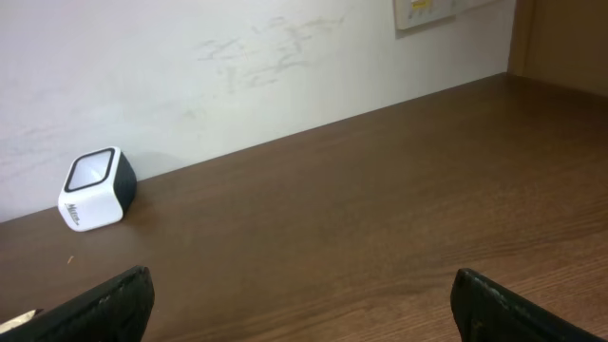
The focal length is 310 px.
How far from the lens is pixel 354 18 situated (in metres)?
0.544

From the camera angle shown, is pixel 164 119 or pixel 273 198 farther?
pixel 164 119

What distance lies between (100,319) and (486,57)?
74.6cm

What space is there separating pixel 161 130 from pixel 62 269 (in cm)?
27.2

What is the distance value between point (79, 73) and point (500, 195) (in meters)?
0.642

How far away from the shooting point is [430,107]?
1.924 feet

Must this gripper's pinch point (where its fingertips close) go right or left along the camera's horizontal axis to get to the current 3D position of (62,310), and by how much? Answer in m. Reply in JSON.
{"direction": "left", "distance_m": 0.051}

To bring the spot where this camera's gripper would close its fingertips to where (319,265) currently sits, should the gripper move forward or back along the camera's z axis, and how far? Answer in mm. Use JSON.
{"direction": "forward", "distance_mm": 222}

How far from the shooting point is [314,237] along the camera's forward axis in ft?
1.161

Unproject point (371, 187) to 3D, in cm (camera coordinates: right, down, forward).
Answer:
(9.4, 2.4, 41.0)

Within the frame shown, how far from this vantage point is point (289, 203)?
42.5 cm

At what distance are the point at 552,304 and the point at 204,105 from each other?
1.797ft

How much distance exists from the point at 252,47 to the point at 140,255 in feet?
1.229

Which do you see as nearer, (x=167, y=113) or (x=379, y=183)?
(x=379, y=183)

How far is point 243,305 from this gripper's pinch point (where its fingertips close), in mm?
230

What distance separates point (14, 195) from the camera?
0.586 m

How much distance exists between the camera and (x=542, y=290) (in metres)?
0.240

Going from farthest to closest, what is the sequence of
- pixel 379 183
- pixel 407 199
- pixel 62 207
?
pixel 62 207, pixel 379 183, pixel 407 199

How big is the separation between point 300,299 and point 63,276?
33.5cm

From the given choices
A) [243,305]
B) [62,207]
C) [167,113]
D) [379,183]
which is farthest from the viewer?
[167,113]

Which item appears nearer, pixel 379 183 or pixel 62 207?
pixel 379 183

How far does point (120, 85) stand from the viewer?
0.528m

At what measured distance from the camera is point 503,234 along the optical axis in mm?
296

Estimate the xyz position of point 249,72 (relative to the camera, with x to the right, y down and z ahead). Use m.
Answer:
(-0.094, -0.175, 0.556)

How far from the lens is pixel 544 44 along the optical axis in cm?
55.5

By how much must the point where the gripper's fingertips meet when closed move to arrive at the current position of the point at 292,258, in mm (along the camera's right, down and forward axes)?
(-10, 62, 240)

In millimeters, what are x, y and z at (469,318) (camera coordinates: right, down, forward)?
(47, 41, 85)
